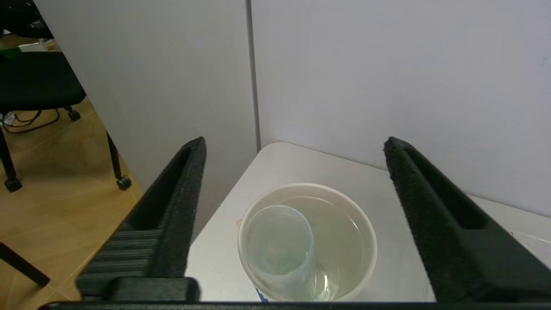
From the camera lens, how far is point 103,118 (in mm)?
674

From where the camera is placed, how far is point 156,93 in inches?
19.59

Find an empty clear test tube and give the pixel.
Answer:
(279, 250)

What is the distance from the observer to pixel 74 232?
4.211 feet

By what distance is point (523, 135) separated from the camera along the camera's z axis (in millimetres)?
241

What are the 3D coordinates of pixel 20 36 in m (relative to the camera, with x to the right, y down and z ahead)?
(-1.260, -0.583, 1.379)

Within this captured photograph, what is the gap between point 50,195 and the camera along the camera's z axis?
145.4 cm

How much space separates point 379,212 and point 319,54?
7.05 inches

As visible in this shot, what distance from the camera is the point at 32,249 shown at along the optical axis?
1.236 metres

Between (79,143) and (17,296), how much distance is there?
0.921 metres

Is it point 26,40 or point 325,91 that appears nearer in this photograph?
point 325,91

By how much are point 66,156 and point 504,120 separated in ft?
6.638

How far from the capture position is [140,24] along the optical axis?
39.3cm

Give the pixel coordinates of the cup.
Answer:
(308, 241)

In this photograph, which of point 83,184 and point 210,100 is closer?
point 210,100

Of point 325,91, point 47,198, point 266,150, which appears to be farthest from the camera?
point 47,198

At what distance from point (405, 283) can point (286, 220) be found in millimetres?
135

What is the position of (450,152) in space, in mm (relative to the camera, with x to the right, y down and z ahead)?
(182, 0, 282)

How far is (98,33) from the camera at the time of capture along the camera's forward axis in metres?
0.455
